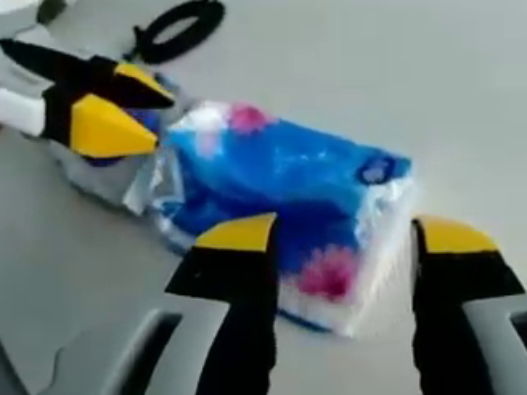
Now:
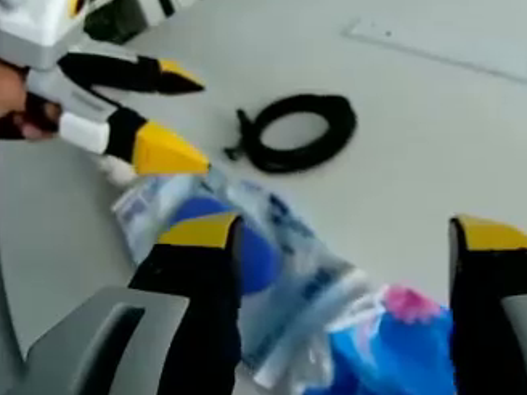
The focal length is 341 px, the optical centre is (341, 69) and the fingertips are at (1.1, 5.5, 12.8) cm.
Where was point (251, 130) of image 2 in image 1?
[145, 38]
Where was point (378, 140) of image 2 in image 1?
[253, 26]
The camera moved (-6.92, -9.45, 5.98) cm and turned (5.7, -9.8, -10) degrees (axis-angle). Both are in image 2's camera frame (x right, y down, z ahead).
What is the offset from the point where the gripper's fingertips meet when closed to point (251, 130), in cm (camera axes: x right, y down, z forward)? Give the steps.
In image 1: (145, 38)
Lens distortion: too large to triangulate
Estimated depth ≈ 32.1 cm
Right of the camera ≈ -8.8 cm
Down from the camera ≈ 6.0 cm
Offset = (right, down, depth) - fingertips = (-8.8, 6.0, 32.1) - (1.1, 5.5, 12.8) = (-9.9, 0.5, 19.3) cm
Between the fingers? no
